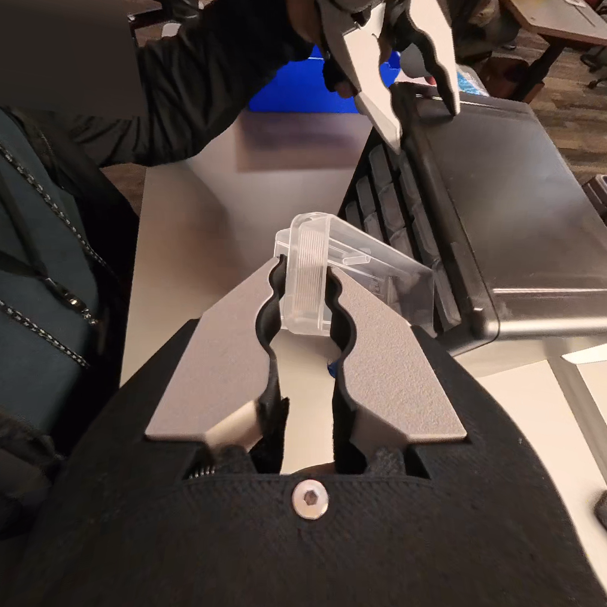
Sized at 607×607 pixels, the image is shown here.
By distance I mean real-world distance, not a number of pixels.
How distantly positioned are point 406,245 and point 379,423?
0.250 m

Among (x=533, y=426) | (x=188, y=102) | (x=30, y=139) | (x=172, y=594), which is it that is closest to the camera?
(x=172, y=594)

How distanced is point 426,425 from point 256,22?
0.376 m

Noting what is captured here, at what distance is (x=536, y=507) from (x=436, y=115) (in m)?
0.315

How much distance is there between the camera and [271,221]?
45.7 cm

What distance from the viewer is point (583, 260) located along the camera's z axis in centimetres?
22.7

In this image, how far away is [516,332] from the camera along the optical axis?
0.192 m

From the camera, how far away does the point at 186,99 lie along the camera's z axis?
35.0 centimetres

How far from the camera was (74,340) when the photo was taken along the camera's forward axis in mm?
361

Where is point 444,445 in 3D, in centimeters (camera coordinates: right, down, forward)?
(3.0, 3.0, 6.4)

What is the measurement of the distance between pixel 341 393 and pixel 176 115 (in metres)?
0.422

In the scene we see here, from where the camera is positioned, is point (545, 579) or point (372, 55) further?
point (372, 55)

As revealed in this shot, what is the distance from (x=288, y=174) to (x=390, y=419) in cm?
50.2

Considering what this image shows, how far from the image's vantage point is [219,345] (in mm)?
87

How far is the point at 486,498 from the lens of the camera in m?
0.055

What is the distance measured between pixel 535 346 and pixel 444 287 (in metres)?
0.081

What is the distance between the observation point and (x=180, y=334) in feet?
0.298

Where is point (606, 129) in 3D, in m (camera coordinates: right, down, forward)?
(2.669, -1.533, 2.539)

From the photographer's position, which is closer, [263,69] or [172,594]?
[172,594]

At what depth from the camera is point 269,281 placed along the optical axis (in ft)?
0.382

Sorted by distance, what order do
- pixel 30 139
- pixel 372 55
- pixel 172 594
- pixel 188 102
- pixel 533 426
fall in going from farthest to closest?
pixel 533 426, pixel 188 102, pixel 30 139, pixel 372 55, pixel 172 594

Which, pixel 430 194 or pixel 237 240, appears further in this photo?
pixel 237 240

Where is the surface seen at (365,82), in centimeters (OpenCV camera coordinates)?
(5.2, -18.3, 24.3)
